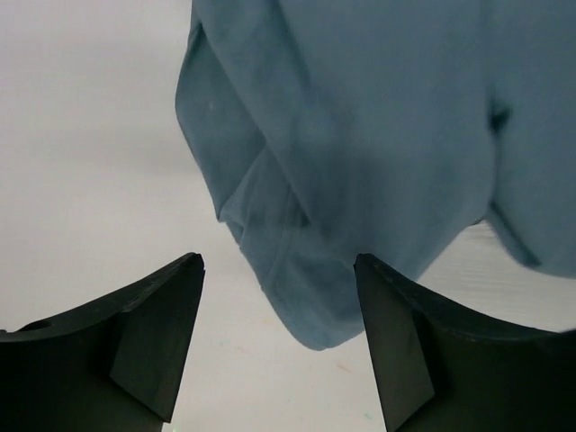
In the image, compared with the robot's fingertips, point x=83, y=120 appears higher.
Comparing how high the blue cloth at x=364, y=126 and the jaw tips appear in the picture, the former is higher.
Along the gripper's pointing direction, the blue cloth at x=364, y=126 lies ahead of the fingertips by 56 millimetres.
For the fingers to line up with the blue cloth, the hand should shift 41 millimetres right.
